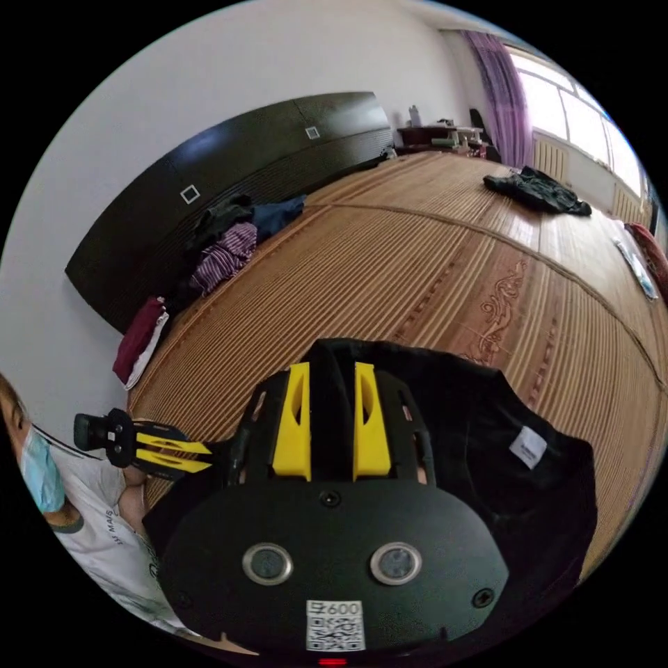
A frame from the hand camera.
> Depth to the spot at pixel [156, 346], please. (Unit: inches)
Approximately 25.0 inches.
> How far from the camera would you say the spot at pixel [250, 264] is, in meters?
The camera is 0.644 meters from the spot at pixel [250, 264].
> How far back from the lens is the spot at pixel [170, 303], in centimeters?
68.9 centimeters from the camera.
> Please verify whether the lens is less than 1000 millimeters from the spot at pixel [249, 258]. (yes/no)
Yes
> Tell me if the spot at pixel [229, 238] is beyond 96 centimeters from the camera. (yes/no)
No
